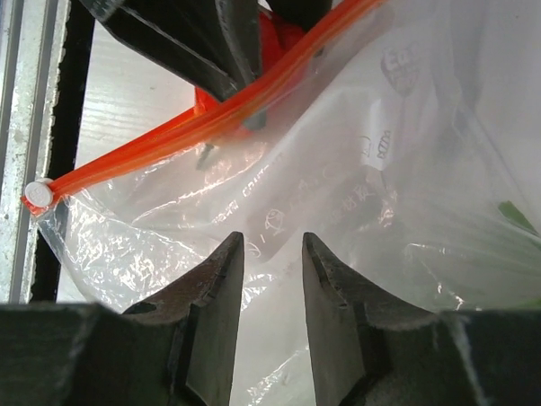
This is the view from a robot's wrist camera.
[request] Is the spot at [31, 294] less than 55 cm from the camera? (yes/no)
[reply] Yes.
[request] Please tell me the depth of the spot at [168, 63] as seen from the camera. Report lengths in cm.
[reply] 14.6 cm.
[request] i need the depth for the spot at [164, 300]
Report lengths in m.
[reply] 0.079 m.
